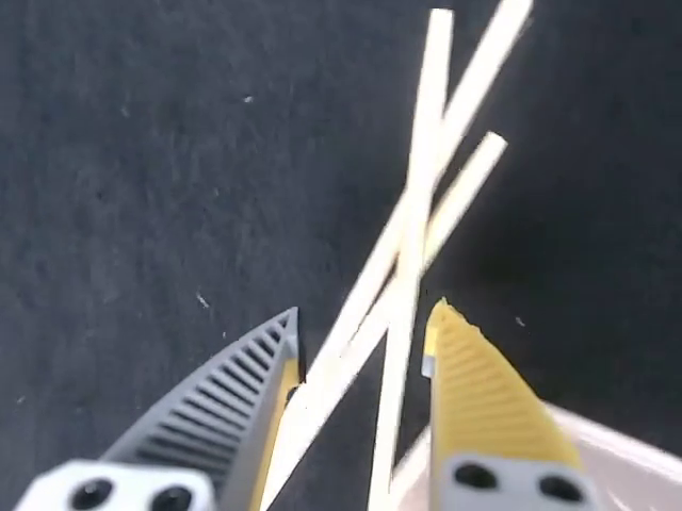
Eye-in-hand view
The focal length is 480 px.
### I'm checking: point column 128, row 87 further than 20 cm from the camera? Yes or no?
no

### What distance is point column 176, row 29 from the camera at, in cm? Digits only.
10.7

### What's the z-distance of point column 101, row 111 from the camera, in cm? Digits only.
11.4

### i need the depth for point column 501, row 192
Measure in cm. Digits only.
12.1

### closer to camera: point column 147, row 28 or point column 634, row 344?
point column 147, row 28

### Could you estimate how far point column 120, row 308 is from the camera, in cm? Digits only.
13.7

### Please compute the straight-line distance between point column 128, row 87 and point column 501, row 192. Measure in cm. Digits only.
9.2

